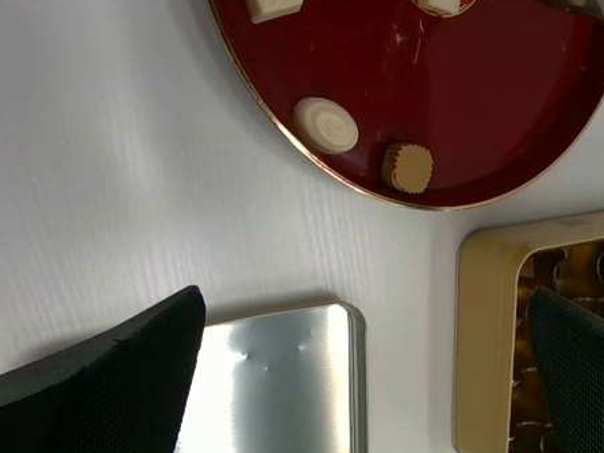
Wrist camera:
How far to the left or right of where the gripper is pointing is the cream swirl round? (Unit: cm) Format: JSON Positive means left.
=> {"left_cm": 2.3}
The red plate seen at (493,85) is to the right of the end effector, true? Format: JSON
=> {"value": true}
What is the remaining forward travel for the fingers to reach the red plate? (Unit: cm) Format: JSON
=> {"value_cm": 21.8}
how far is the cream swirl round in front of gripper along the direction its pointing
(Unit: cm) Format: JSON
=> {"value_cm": 14.8}
